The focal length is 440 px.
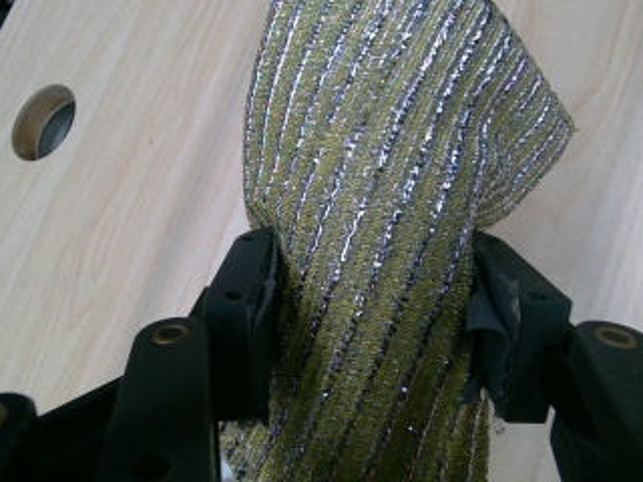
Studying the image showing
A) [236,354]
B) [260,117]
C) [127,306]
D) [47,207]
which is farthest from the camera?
[47,207]

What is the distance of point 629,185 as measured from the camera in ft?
0.465

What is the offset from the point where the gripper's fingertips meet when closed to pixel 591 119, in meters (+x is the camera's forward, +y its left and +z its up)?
(0.038, -0.084, 0.050)

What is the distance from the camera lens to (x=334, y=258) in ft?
0.269

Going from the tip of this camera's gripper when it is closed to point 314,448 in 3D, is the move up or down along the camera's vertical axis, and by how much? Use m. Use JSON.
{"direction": "down", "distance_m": 0.031}

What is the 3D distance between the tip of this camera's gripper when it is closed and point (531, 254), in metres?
0.069

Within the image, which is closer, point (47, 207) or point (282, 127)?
point (282, 127)

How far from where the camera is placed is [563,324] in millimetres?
72

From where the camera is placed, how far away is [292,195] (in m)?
0.090

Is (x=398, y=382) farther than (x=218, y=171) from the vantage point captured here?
No

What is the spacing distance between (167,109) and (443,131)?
18.0 cm

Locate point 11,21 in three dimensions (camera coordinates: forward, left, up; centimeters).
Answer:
(29.3, 20.8, 14.8)

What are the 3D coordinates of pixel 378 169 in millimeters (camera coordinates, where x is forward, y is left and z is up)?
(81, -11, 13)

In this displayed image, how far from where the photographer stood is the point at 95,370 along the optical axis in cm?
19.6

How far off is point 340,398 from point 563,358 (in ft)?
0.125

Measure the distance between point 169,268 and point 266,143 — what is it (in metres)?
0.120

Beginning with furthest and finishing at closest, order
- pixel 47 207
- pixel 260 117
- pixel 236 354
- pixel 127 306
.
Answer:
1. pixel 47 207
2. pixel 127 306
3. pixel 260 117
4. pixel 236 354

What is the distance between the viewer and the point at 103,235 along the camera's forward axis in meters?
0.215

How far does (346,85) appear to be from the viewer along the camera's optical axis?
0.085 m

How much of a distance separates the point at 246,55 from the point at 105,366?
0.524ft

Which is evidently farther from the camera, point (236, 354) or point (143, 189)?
point (143, 189)

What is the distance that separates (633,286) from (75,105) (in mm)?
289

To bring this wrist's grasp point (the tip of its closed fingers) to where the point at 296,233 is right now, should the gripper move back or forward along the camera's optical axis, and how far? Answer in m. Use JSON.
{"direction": "back", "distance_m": 0.025}

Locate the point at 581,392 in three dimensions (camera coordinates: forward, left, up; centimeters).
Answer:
(6.2, -3.8, -2.2)

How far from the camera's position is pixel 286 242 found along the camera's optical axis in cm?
9.1

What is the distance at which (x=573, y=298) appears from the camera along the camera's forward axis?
0.456 ft

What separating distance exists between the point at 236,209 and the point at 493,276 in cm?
13.1
